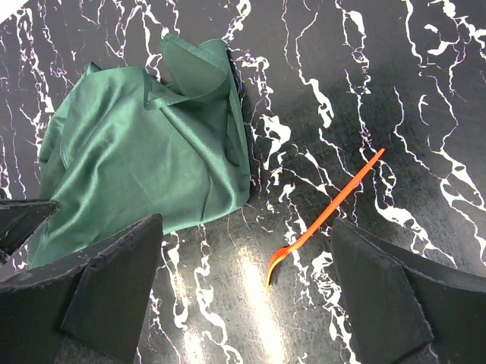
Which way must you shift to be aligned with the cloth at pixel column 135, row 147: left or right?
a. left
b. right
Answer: a
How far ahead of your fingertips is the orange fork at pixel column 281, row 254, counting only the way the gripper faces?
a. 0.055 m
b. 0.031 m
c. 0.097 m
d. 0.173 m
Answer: a
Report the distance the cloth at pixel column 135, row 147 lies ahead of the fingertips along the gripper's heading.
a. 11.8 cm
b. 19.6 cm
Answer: b
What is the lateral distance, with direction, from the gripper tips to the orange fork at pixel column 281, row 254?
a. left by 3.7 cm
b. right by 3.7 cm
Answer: b
